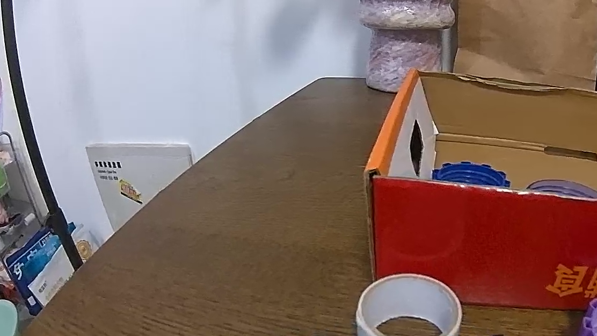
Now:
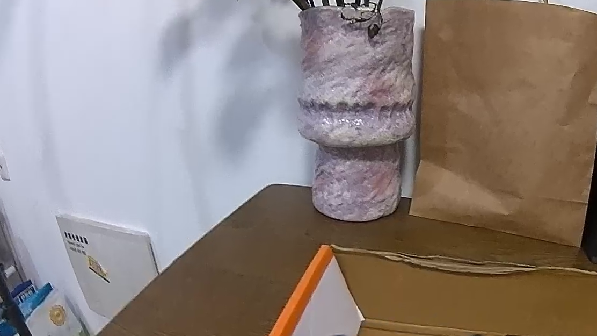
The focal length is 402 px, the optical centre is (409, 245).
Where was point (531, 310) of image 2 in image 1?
[565, 125]
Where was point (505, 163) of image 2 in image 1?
[529, 46]
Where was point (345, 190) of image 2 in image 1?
[400, 66]
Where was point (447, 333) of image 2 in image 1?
[502, 143]
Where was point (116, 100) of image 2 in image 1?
[162, 22]
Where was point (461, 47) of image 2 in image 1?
out of view
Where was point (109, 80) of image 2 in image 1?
[155, 5]
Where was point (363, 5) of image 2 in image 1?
out of view
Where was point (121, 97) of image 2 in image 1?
[168, 18]
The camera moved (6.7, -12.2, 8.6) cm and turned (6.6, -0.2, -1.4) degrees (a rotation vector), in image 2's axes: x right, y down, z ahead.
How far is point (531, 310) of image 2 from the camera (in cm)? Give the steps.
Match in image 1: (565, 125)
Lens distortion: too large to triangulate
Depth by eye ≈ 29.1 cm
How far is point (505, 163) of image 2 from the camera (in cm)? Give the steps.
Match in image 1: (529, 46)
Lens distortion: too large to triangulate
Depth by eye ≈ 43.8 cm
